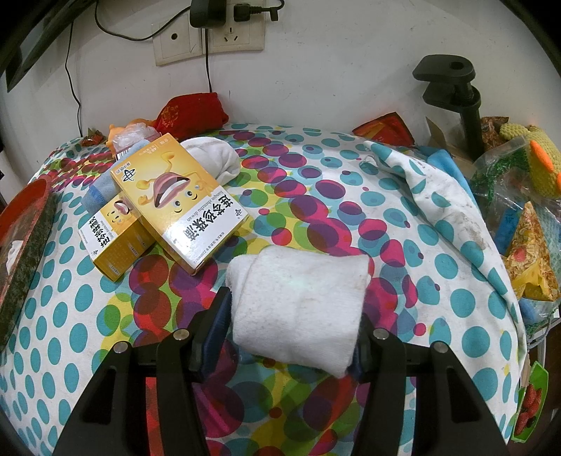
Is the point at (381,258) at a shallower depth than the point at (351,271)?
no
I want to know how far the point at (397,119) is from the camera. Answer in cm. Tell me briefly.
23.2 centimeters.
In the actual world, the point at (311,59) is how far from the point at (351,271) (cm)? Tell me briefly.
About 27.0 centimeters apart.
camera to the point at (258,312) distance pls
Answer in cm. Tell me briefly.
About 7.0 centimeters.
In this image, which is closer: the point at (311,59) or the point at (182,291)? Tell me briefly.
It looks like the point at (182,291) is nearer.
What's the depth to the point at (324,85) (cm)? Tell me briefly.
It's roughly 22.9 centimeters from the lens.
